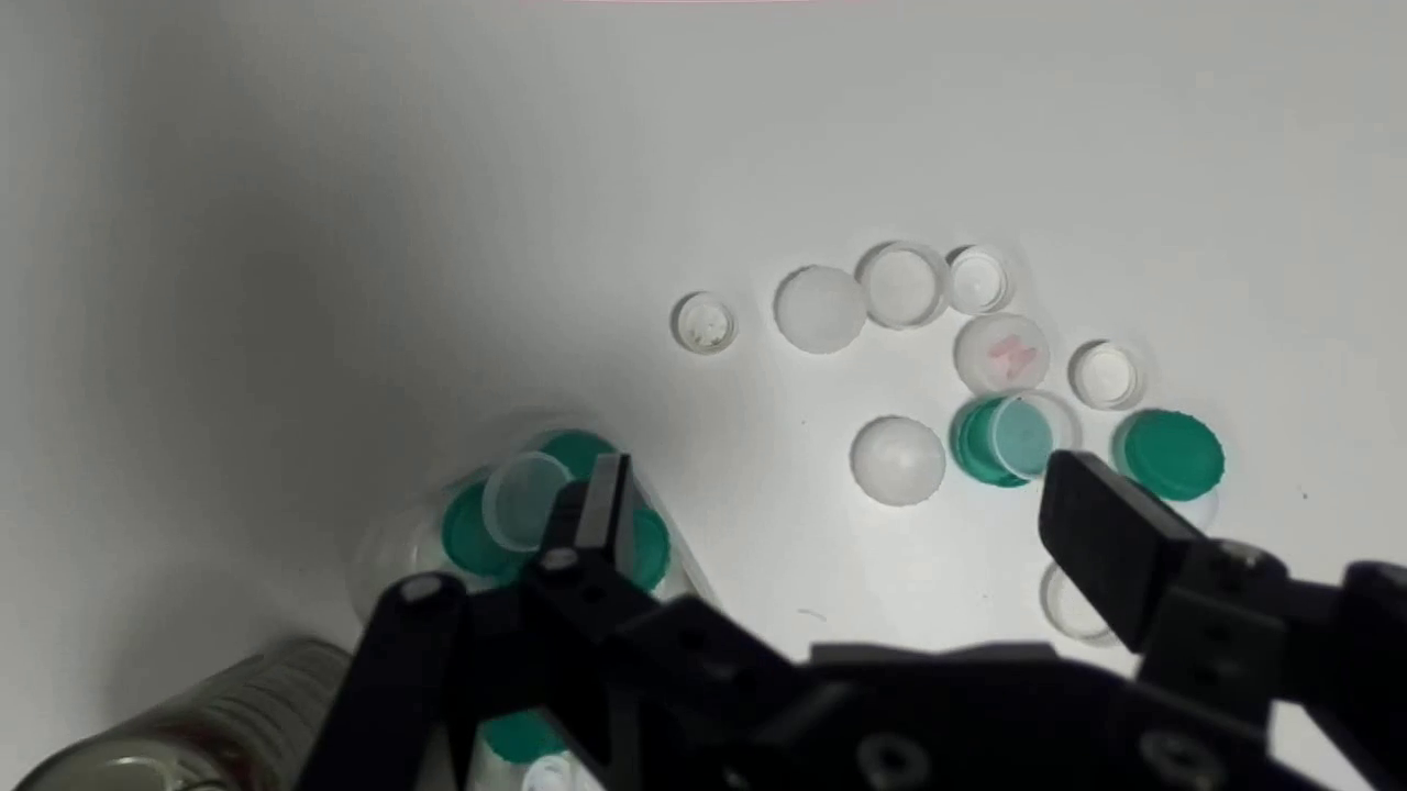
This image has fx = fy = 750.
How wide must the gripper open to fit around the white cap at [897, 459]? I need it in centimetres. Round it.
4
Tell me the distance from the viewpoint to the teal cap at [1173, 453]. I need it in centimetres. Round it.
34
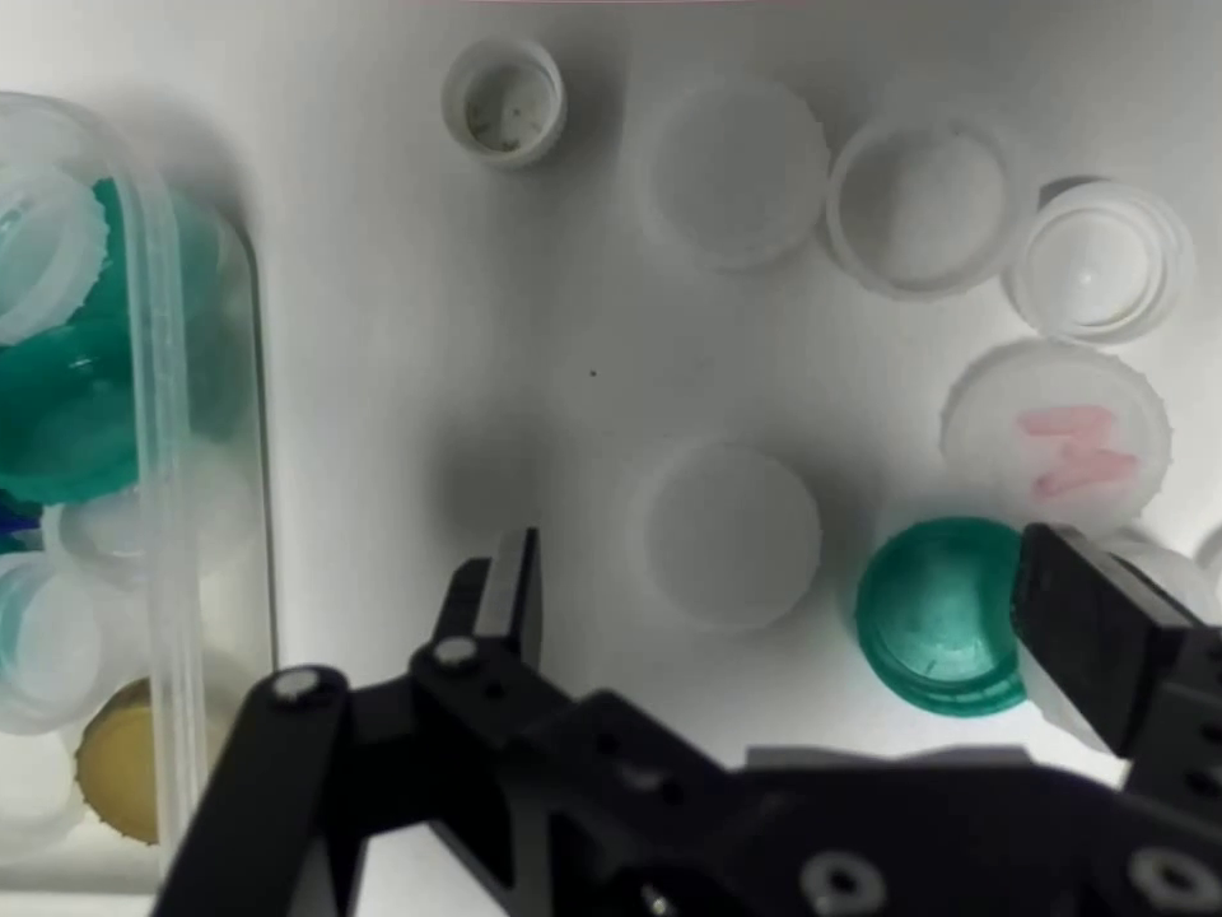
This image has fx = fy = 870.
Tell me the distance from the viewpoint to the teal-green cap at [934, 617]. I need it in centimetres. Round it.
18
